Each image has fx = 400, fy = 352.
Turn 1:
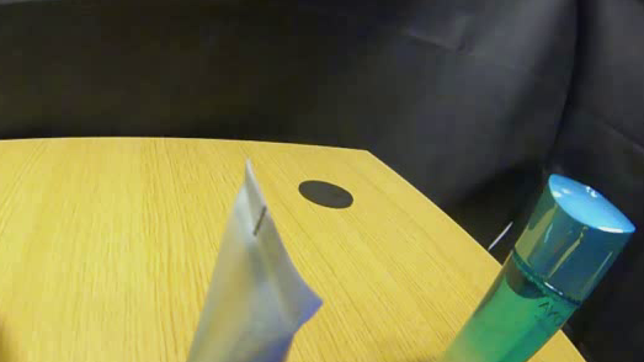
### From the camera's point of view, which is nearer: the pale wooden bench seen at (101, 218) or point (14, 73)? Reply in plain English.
The pale wooden bench seen at (101, 218), by the look of it.

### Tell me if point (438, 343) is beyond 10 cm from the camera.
Yes.

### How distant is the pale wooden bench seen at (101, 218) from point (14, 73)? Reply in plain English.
That's roughly 23.4 cm.

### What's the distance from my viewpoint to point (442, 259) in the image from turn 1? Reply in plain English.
31.1 cm from the camera.

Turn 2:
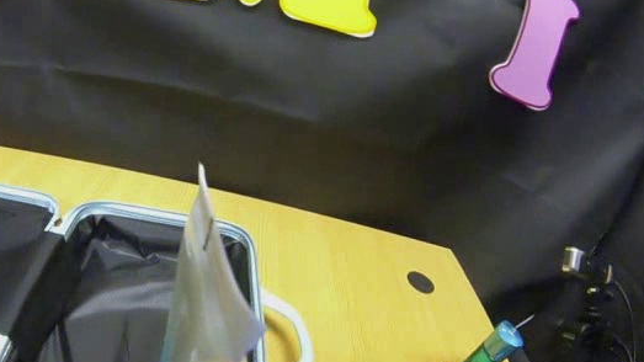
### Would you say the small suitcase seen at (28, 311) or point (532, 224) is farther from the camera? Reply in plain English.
I'd go with point (532, 224).

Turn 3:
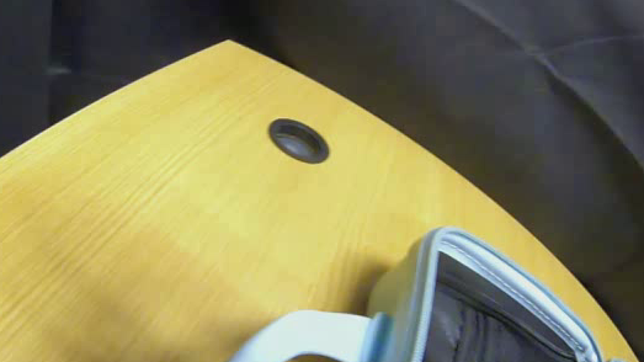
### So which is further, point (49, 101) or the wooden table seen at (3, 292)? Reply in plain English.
Point (49, 101) is more distant.

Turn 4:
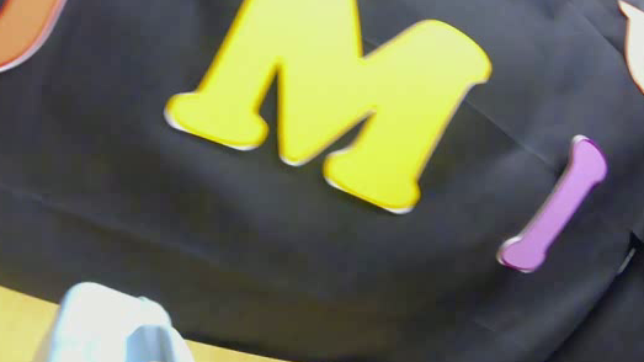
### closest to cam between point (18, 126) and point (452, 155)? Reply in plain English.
Point (18, 126) is in front.

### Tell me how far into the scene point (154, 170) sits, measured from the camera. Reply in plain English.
Close to 40.8 cm.

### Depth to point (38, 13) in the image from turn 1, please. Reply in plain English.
28.2 cm.

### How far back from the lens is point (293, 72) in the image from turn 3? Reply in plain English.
41.3 cm or so.

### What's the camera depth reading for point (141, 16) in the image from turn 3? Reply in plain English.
I'd estimate 40.3 cm.

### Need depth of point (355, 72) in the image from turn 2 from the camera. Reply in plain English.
Looks like 57.7 cm.

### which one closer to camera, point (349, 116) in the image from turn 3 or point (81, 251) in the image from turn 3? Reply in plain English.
point (81, 251) in the image from turn 3

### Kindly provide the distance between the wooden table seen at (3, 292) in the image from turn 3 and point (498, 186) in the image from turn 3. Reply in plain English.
Straight line: 47.5 cm.

